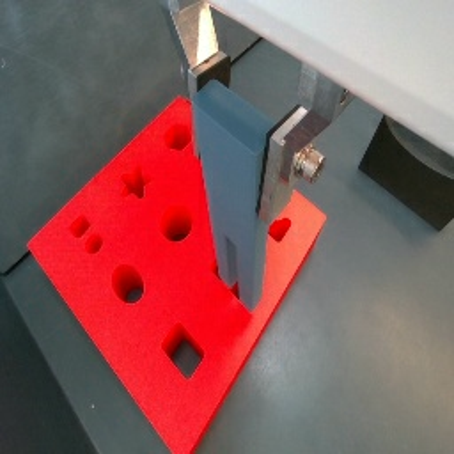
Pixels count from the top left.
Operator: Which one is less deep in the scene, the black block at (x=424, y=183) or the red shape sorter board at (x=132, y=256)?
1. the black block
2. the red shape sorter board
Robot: 2
